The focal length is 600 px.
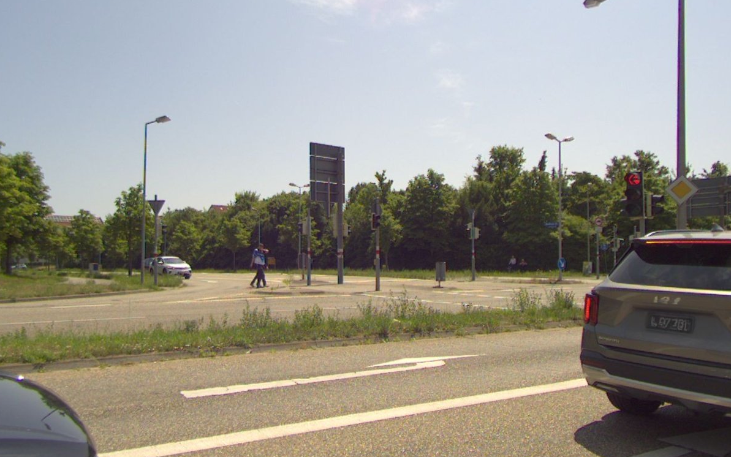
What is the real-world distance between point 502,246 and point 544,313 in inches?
1933

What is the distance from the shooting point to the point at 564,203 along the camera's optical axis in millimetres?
65612

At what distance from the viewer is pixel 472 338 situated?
1015cm

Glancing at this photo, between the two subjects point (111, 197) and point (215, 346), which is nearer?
point (215, 346)

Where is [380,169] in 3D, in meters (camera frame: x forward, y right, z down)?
(73.36, 1.66, -6.74)

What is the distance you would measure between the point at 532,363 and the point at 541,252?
2106 inches

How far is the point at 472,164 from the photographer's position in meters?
70.1

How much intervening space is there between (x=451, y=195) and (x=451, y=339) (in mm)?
54292

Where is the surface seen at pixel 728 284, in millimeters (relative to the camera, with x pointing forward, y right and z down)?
(4579, 2559, 388)

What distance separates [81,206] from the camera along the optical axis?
50575 mm

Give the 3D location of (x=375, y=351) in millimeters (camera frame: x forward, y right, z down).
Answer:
(8741, 133, 1705)

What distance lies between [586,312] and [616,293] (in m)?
0.34

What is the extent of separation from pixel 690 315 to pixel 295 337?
578cm

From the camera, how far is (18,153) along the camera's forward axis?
118ft

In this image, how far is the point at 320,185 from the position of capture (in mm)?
29904

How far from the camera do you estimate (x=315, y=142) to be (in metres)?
29.8

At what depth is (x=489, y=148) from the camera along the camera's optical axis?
232ft

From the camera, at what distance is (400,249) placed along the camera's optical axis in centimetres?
6516

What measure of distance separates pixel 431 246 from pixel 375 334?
5467 cm

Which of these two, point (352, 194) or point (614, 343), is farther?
point (352, 194)

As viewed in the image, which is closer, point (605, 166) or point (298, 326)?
point (298, 326)

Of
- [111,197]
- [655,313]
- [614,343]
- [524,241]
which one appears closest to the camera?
[655,313]

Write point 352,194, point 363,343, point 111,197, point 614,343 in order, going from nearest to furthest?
point 614,343 < point 363,343 < point 111,197 < point 352,194
